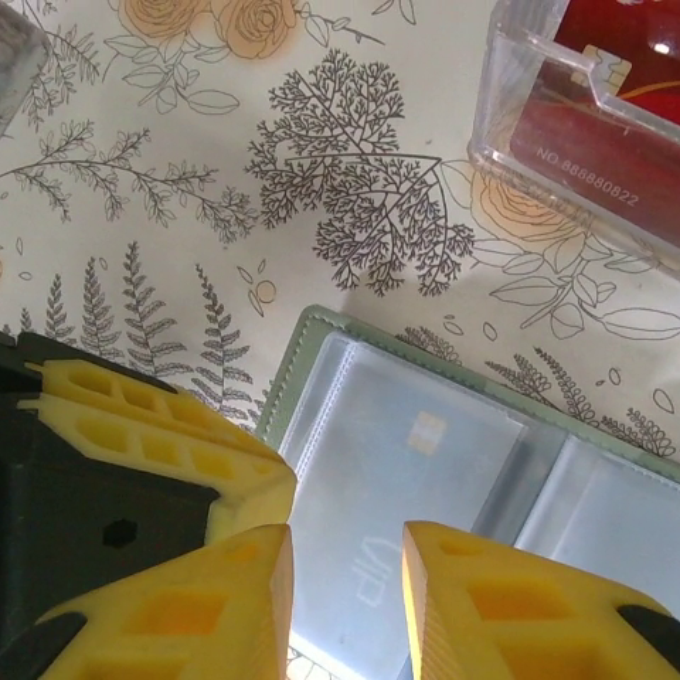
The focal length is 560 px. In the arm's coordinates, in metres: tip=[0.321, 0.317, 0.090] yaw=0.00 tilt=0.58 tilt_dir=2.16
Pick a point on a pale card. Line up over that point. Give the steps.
Pale card: at (401, 454)
Going straight down, the gripper lands at: (425, 474)
Gap right in the picture: about -0.006 m
Gap up in the picture: about 0.006 m
Picture right, in the arm's axes = (cos(yaw), sin(yaw)) = (cos(0.00), sin(0.00)) = (1.000, 0.000)
Picture up, in the arm's axes = (-sin(yaw), cos(yaw)) = (0.000, 1.000)
Move = gap right * picture right + gap up * picture up = -0.006 * (1.000, 0.000) + 0.006 * (0.000, 1.000) = (-0.006, 0.006) m
Goal = tip + move = (0.321, 0.317) + (-0.006, 0.006) = (0.315, 0.323) m
Length of the move = sqrt((-0.006)^2 + 0.006^2) = 0.008 m
Lined up before moving (within 0.02 m)? 0.008 < 0.02, so yes
